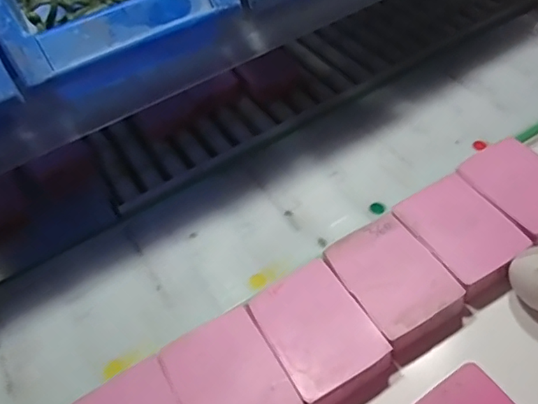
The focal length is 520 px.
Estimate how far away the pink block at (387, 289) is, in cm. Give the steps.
Opposite edges: (360, 229), (441, 339)
Real span: about 8.1 cm
Apparent span = sqrt((441 - 360)^2 + (339 - 229)^2) = 137 px
Depth = focal length * real span / apparent span = 520 * 8.1 / 137 = 30.7 cm
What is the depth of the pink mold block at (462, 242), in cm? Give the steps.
Opposite edges: (427, 188), (505, 276)
Real span: about 7.4 cm
Apparent span = sqrt((505 - 427)^2 + (276 - 188)^2) = 118 px
Depth = focal length * real span / apparent span = 520 * 7.4 / 118 = 32.6 cm
